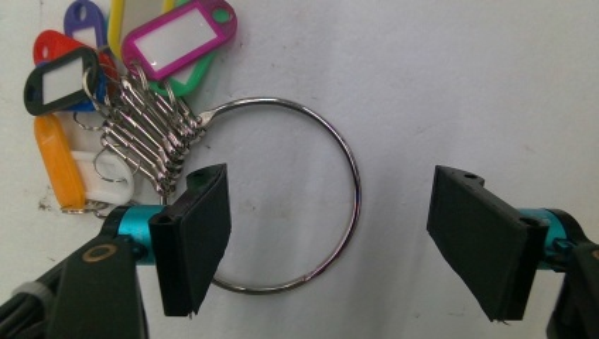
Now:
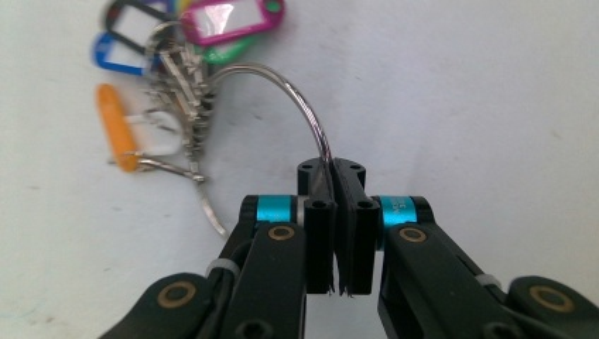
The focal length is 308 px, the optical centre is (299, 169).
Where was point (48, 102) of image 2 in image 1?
out of view
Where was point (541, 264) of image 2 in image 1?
hidden
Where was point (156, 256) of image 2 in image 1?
hidden
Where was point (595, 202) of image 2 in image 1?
hidden
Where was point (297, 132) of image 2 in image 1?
[247, 161]
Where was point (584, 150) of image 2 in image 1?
[556, 164]
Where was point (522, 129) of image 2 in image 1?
[491, 144]
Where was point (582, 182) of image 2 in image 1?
[558, 199]
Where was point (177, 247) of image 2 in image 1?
hidden
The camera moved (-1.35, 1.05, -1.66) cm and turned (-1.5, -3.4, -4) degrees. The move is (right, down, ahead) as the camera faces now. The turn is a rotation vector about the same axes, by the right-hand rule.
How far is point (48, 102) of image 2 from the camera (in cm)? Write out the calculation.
Same point in image 1: out of view, so can't triangulate
Estimated depth ~ 17.6 cm
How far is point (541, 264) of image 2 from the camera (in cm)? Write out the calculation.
Same point in image 1: hidden, so can't triangulate
Estimated depth ~ 14.2 cm
